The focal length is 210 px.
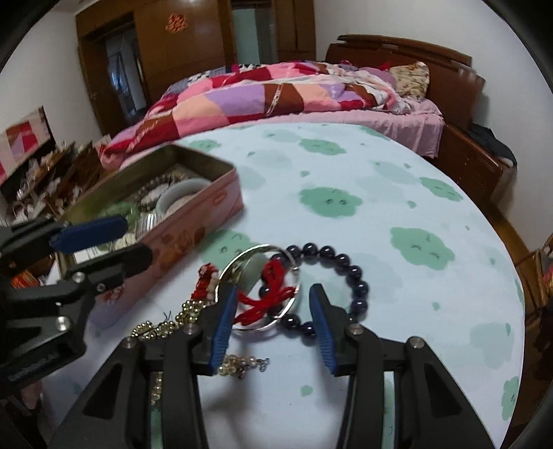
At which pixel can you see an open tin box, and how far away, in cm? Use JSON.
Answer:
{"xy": [194, 211], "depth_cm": 16.8}

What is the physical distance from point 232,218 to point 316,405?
0.178 meters

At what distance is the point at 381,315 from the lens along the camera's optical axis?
0.130 m

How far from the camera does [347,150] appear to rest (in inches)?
10.74

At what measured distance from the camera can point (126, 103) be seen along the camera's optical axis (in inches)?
112.20

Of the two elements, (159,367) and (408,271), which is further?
(408,271)

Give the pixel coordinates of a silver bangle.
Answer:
(263,290)

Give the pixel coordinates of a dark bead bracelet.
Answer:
[342,276]

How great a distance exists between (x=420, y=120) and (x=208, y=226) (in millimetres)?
1358

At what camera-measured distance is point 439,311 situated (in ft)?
0.394

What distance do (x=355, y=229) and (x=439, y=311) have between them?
4.22 inches

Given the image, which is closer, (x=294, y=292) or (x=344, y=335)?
(x=344, y=335)

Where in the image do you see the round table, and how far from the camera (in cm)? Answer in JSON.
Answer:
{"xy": [380, 193], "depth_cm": 21.2}

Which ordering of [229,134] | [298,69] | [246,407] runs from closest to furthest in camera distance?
[246,407], [229,134], [298,69]

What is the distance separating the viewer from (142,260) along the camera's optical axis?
0.107 meters

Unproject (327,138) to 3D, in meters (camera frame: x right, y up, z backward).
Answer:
(0.090, 0.154, -0.300)

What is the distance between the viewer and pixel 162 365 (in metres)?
0.061

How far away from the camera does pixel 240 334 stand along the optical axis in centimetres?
13.3

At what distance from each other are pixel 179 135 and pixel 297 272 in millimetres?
794

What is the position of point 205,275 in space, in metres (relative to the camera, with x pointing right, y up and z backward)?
(-0.047, -0.029, -0.149)

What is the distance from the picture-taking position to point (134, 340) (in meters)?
0.063
